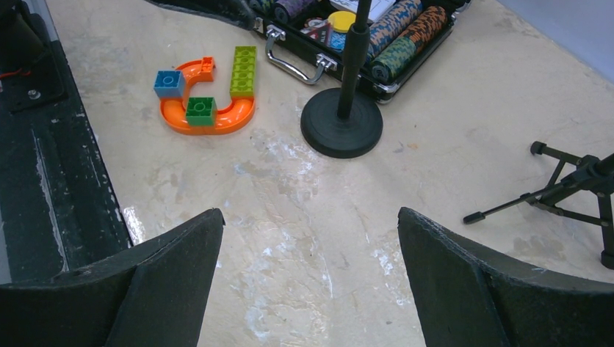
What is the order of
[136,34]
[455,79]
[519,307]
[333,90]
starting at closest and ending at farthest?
1. [519,307]
2. [333,90]
3. [455,79]
4. [136,34]

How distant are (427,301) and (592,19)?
0.636 metres

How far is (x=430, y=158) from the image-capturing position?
41.1 centimetres

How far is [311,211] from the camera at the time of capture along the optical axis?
372 mm

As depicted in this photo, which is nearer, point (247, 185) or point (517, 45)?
point (247, 185)

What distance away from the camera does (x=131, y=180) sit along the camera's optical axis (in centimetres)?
38.8

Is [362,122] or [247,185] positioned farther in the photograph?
[362,122]

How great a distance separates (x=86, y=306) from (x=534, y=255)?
421 mm

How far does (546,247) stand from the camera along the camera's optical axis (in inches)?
13.97

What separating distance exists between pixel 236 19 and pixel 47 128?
341 millimetres

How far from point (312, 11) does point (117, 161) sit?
0.371 metres

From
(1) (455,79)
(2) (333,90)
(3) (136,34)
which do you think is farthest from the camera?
(3) (136,34)

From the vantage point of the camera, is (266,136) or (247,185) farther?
(266,136)

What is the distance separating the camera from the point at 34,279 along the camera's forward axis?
1.062 feet

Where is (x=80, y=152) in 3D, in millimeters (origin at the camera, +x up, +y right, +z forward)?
(27, -285, 402)

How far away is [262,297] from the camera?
32.6cm

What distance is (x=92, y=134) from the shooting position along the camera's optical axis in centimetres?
41.7

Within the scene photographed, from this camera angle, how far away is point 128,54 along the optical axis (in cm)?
49.2

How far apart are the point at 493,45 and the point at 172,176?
537 mm

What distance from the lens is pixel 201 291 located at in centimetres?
12.1

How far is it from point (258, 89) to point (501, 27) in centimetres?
43.6

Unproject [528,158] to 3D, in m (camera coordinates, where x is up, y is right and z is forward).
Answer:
(0.019, 0.292, 0.412)

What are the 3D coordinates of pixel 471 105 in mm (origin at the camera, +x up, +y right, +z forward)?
(99, 238, 455)
